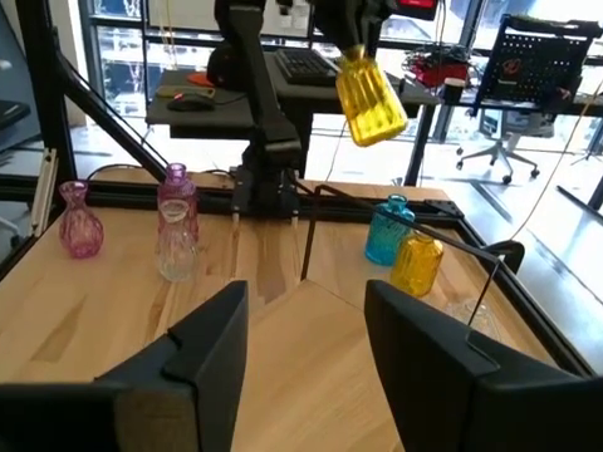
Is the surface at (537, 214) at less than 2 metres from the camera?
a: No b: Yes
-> a: No
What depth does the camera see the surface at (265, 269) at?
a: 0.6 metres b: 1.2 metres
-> a: 0.6 metres
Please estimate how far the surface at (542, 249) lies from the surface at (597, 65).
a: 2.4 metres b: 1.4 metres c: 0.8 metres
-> b: 1.4 metres
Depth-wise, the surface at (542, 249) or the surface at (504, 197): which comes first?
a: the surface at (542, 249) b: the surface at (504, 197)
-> a: the surface at (542, 249)
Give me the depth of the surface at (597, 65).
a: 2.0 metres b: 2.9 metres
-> b: 2.9 metres
